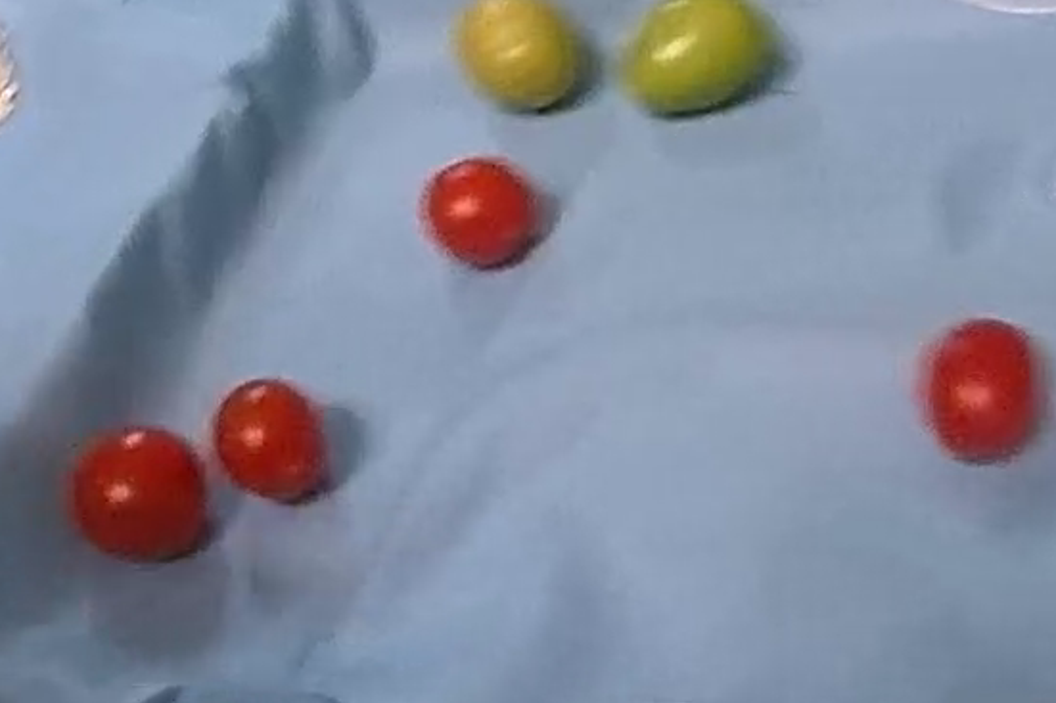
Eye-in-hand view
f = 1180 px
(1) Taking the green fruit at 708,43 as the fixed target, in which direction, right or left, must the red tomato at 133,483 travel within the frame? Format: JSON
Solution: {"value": "right"}
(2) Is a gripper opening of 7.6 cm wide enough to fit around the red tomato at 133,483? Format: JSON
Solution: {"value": true}
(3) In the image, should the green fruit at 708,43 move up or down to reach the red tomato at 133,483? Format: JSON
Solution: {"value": "down"}
